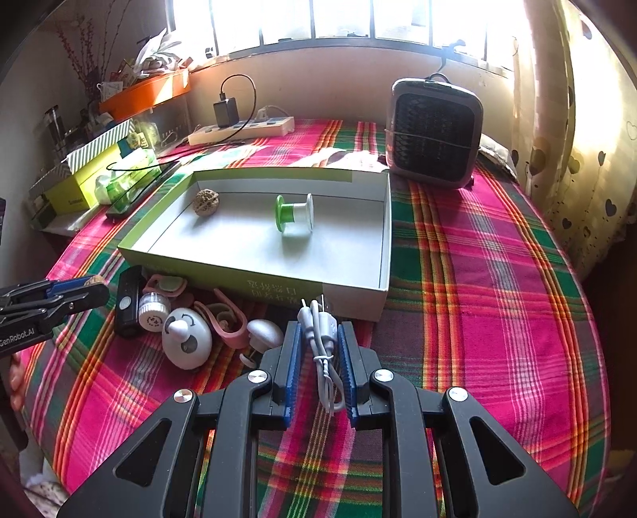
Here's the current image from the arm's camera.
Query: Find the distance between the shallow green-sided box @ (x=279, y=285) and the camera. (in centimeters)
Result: 14.8 cm
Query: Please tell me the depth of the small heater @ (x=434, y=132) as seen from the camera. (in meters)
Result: 0.225 m
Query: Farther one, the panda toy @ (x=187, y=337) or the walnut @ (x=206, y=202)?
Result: the walnut
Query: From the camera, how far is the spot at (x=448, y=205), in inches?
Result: 9.8 in
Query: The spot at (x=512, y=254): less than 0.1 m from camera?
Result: no
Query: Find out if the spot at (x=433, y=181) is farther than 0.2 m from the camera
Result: yes
